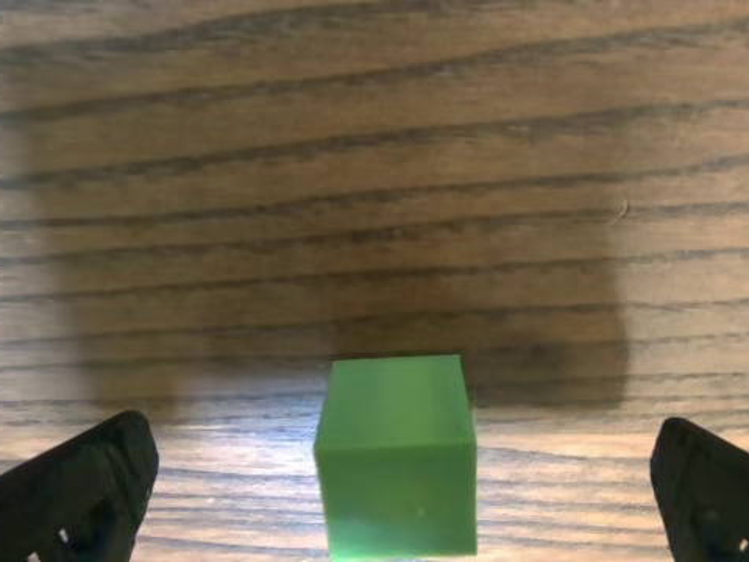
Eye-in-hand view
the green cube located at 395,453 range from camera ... 8.2 centimetres
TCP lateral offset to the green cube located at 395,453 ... 0.1 centimetres left
